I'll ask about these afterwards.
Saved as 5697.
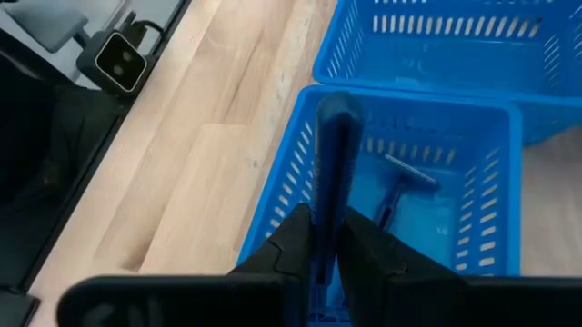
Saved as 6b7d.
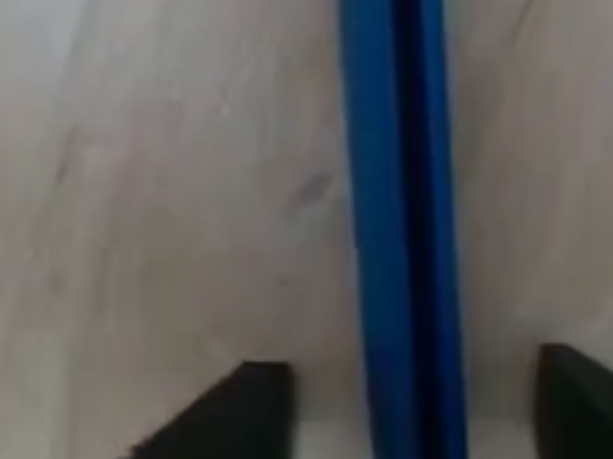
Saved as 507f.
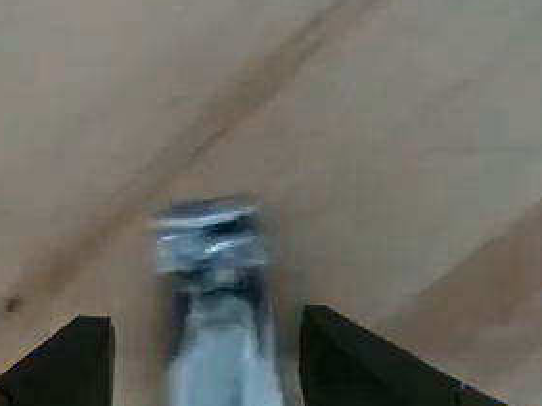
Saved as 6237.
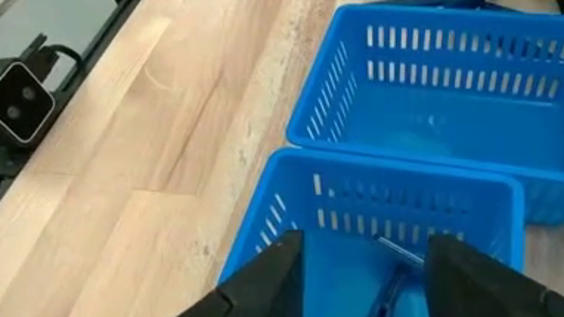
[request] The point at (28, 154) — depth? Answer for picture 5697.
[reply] 505 millimetres.
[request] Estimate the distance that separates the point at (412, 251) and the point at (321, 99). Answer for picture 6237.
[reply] 94 millimetres.
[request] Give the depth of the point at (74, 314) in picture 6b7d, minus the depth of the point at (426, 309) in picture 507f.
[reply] -23 millimetres.
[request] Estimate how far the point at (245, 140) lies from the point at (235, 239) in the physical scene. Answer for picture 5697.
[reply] 79 millimetres.
